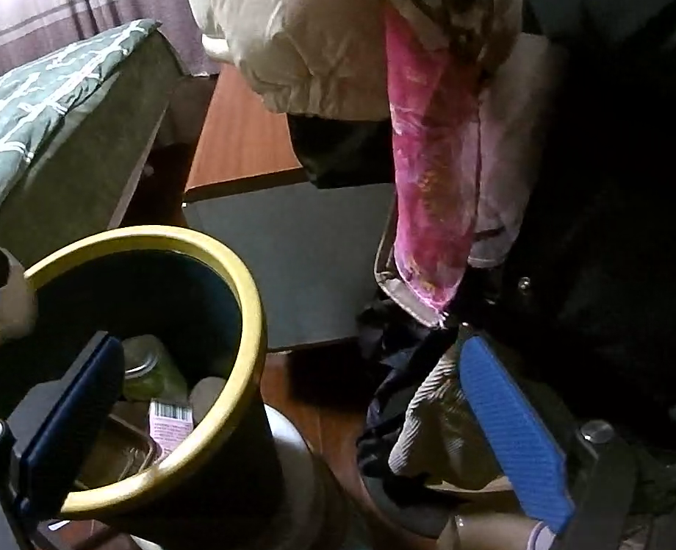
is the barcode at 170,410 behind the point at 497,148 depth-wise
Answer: Yes
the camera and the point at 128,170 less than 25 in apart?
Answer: No
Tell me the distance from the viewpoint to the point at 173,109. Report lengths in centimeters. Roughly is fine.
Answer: Roughly 194 cm
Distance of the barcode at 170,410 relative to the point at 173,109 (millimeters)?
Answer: Roughly 1924 mm
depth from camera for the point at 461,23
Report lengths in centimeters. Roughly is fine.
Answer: Roughly 14 cm
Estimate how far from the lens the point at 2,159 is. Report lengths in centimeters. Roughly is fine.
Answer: Roughly 79 cm
